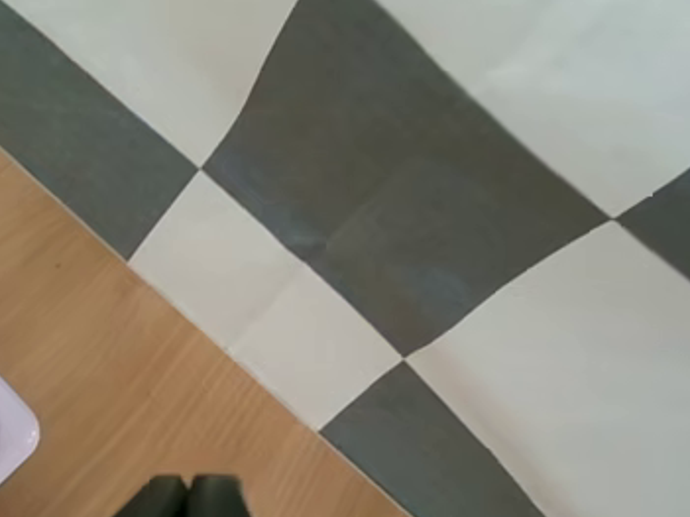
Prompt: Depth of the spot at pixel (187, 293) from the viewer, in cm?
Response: 44.8 centimetres or so.

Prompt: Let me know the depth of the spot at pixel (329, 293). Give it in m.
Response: Looks like 0.421 metres.

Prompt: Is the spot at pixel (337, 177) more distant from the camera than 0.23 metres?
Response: yes

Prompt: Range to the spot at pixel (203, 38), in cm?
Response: Looks like 36.6 centimetres.

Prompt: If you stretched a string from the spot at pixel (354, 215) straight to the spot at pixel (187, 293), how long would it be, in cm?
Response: Around 12.6 centimetres, point to point.

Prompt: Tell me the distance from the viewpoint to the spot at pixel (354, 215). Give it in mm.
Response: About 382 millimetres from the camera.

